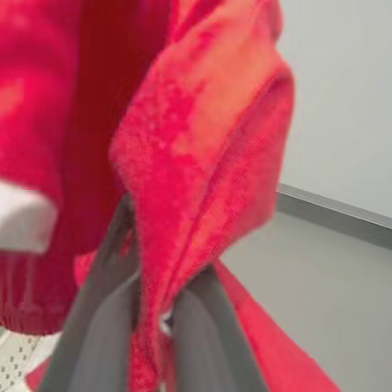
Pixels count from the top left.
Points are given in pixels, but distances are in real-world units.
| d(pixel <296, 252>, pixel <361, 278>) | 9.4 cm |
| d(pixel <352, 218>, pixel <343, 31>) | 27.7 cm |
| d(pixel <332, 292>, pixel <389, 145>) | 21.8 cm |
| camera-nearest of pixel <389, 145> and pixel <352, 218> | Pixel <389, 145> |
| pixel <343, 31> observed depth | 50.2 cm |
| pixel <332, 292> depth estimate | 64.4 cm |
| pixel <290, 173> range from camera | 65.4 cm |
